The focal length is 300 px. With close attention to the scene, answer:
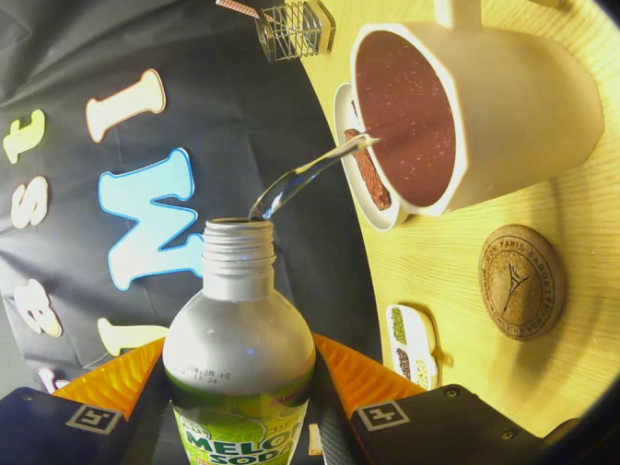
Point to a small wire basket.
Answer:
(294, 30)

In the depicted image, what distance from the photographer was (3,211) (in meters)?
0.66

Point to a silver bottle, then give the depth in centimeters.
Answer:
(239, 353), 9.6 centimeters

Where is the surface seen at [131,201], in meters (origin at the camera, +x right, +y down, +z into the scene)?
(-0.418, -0.083, 0.620)

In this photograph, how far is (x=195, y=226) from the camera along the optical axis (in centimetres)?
61.2

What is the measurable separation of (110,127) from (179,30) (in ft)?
1.25

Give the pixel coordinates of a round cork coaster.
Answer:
(521, 281)

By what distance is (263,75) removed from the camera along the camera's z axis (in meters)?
0.61

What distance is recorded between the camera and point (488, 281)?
0.602ft

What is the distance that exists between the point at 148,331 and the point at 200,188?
1.355 ft

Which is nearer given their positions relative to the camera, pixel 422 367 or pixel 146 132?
pixel 422 367

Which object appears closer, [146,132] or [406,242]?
[406,242]

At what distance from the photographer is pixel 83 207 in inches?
24.89

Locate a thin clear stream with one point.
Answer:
(307, 176)

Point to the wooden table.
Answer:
(609, 242)

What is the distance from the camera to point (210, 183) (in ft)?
2.01

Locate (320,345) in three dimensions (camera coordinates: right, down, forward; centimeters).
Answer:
(0.7, 6.0, 13.1)

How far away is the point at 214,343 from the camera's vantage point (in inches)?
3.78

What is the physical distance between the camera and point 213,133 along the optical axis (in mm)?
613

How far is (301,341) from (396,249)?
26.6 centimetres

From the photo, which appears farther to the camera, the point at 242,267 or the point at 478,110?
the point at 242,267

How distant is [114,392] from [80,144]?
2.864ft

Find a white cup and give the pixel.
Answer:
[508,118]
